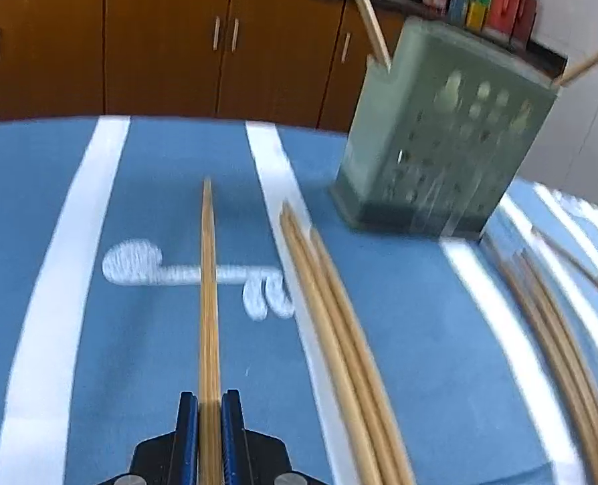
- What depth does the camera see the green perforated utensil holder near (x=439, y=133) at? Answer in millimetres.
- around 245 millimetres
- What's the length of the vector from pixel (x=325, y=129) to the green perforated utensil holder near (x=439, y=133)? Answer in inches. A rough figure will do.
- around 53 inches
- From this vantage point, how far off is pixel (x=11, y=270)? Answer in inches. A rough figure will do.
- around 7 inches
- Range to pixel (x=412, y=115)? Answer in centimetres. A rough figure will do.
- around 23 centimetres
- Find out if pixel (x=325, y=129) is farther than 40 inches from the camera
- yep
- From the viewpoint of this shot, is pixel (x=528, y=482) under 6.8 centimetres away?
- nope
